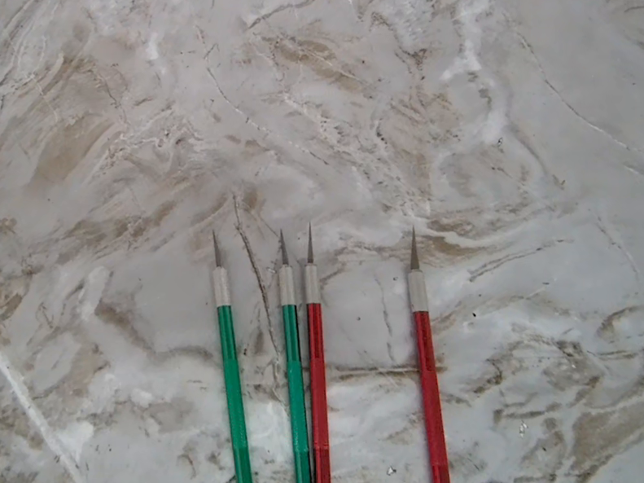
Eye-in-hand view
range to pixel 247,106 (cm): 34.2
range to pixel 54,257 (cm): 29.5
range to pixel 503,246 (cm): 32.5
